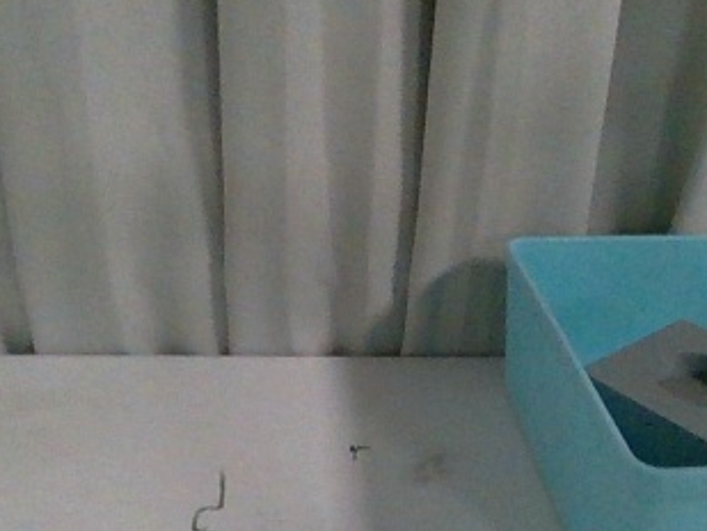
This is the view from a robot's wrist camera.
How far is the surface at (433, 497) from the surface at (410, 26) (centimetres)?
=> 26.6 cm
Distance of the surface at (628, 188) from the lens (centimetres)?
=> 60.1 cm
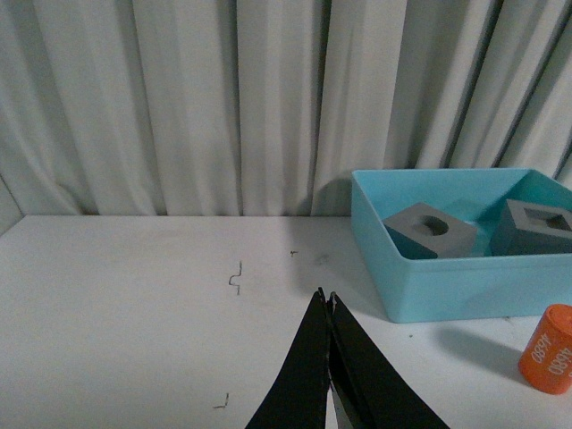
How far is the surface at (64, 302) from the surface at (114, 40) (centimetres)?
=> 35.3 cm
Distance of the surface at (114, 40) from the lens (centimetres)?
=> 47.7 cm
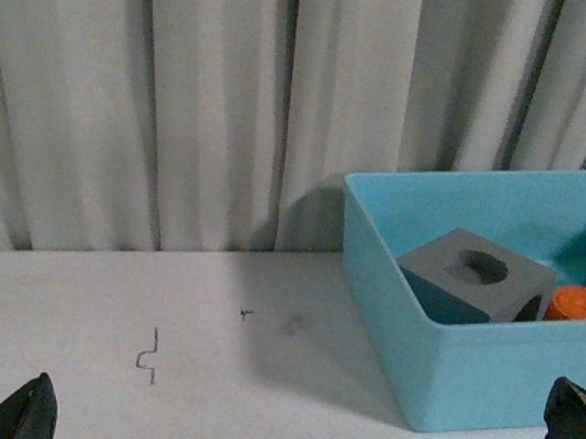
How far is the surface at (400, 8) from the surface at (270, 147) (centimetres)?
=> 16.3 cm
Distance of the surface at (71, 270) from the lens (centimetres)?
=> 58.6 cm
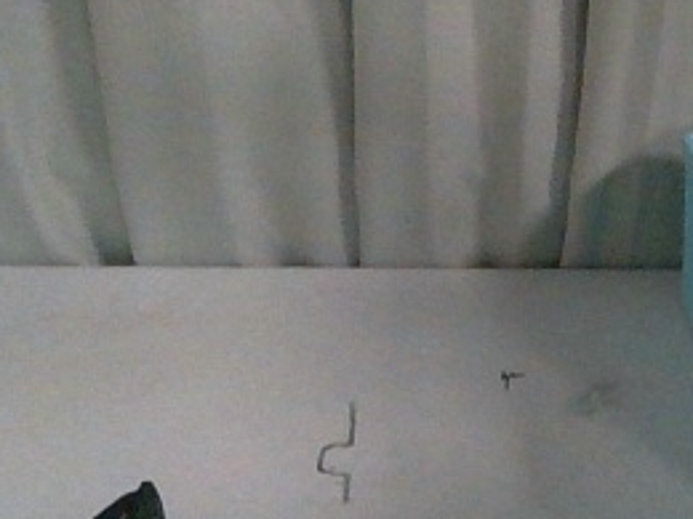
How far is the surface at (25, 145) from the surface at (233, 107) (centimetres)?
=> 12.0 cm
Distance of the surface at (249, 211) from the lens (centimetres)?
=> 62.2 cm
